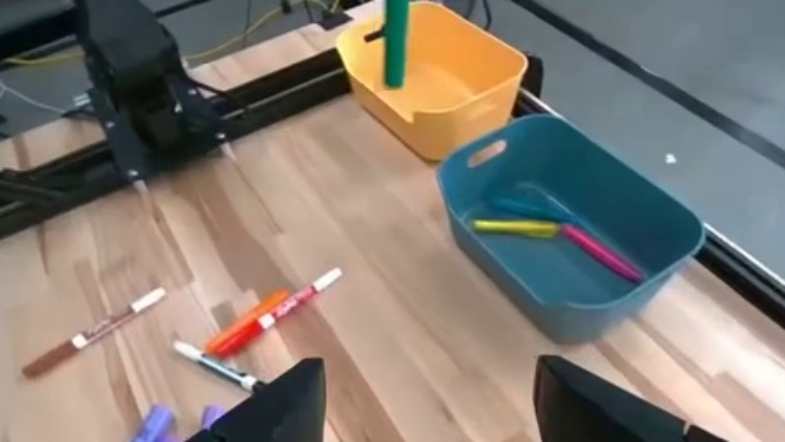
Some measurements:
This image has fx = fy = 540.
the pink marker seen at (605, 255) L/R	right
the pink marker seen at (605, 255) distance to camera (centimetres)	49.8
